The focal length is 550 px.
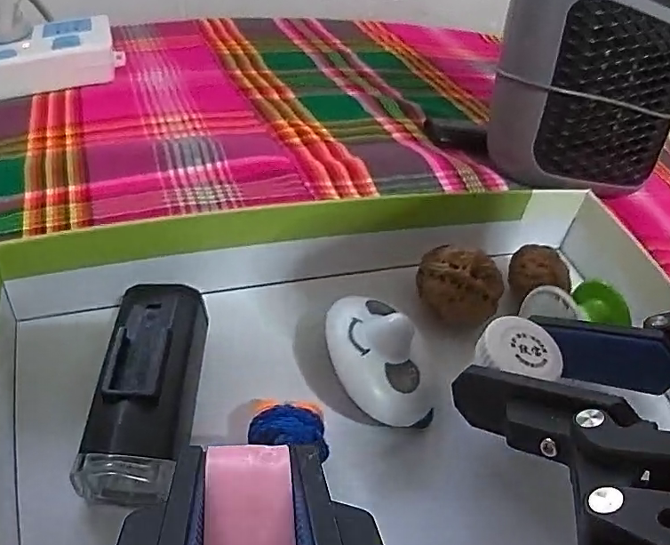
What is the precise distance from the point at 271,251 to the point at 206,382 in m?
0.050

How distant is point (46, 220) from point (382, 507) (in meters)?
0.169

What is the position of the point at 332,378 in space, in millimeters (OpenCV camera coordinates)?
(0, 33, 169)

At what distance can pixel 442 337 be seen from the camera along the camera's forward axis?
19.1 cm

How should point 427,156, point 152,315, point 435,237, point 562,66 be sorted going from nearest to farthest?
point 152,315 → point 435,237 → point 562,66 → point 427,156

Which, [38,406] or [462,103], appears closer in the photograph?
[38,406]

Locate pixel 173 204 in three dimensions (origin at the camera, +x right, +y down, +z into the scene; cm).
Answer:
(-6.7, -2.9, 22.1)

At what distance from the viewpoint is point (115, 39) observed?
36.2 cm

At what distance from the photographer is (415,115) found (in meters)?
0.329

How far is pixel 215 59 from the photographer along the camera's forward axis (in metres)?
0.350

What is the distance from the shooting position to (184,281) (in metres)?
0.176

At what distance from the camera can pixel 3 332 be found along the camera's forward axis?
14.0cm

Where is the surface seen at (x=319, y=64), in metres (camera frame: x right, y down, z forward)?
(-0.007, -0.147, 0.368)

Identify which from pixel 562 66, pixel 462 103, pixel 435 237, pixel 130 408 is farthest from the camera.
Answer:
pixel 462 103

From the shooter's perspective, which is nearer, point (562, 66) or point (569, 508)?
point (569, 508)

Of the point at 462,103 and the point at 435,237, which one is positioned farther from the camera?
the point at 462,103

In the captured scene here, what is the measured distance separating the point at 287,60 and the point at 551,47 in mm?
197

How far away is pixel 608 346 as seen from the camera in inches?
5.77

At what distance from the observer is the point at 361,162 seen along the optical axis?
0.868ft

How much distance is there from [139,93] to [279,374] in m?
0.213

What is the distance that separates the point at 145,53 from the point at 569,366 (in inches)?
13.03

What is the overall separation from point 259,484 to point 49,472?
0.067 meters

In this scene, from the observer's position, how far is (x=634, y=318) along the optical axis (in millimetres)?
208
